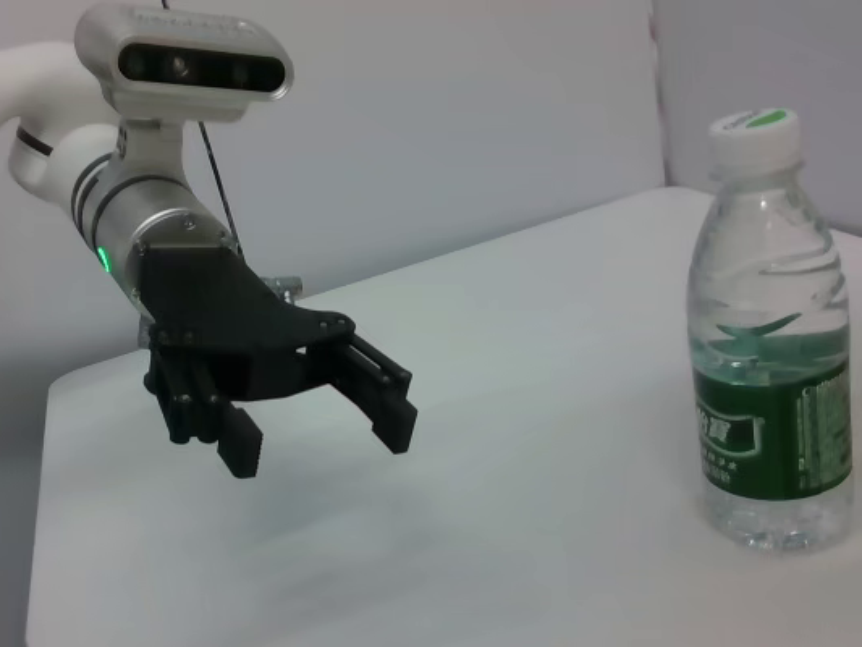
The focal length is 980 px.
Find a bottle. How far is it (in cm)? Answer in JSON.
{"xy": [767, 298], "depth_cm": 37.7}
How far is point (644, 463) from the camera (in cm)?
50.4
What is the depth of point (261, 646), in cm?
44.1
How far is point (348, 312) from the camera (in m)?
0.816
